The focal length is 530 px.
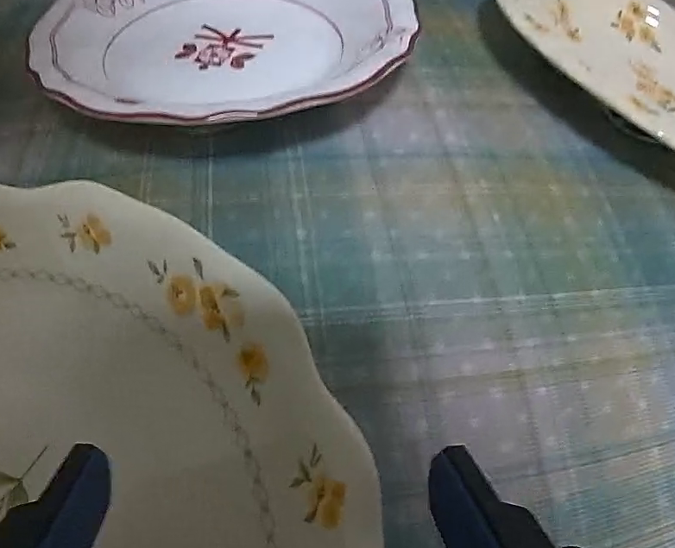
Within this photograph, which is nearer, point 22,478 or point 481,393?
point 22,478

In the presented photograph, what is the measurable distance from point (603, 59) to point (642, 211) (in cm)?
12.1

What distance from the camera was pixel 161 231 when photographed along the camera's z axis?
0.134 m

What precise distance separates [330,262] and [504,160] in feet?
0.305

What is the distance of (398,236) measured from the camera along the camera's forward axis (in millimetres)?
183

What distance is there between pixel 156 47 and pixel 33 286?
147 millimetres

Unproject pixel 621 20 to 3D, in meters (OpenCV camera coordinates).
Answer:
(0.195, -0.171, 0.292)

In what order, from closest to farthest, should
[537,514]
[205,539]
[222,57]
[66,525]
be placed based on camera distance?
[66,525]
[205,539]
[537,514]
[222,57]

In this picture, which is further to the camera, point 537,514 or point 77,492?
point 537,514

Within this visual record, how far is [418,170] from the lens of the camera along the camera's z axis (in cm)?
20.3

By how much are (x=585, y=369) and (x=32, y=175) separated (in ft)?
0.714

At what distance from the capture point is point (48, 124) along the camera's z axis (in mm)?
205

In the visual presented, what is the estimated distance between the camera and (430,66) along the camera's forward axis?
0.247m

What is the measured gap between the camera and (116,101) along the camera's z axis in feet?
0.549

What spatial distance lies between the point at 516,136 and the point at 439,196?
0.058m

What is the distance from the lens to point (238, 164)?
0.645 ft

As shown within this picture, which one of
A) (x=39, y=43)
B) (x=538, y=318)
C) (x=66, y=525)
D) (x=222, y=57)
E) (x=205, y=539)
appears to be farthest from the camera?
(x=222, y=57)

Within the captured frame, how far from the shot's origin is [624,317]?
0.572 ft

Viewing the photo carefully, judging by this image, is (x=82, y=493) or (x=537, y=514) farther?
(x=537, y=514)

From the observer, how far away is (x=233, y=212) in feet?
0.599

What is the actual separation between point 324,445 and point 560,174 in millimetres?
164

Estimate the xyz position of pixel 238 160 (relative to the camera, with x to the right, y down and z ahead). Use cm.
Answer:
(-3.7, -4.3, 19.7)

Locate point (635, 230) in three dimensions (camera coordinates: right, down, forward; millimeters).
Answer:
(126, -20, 200)
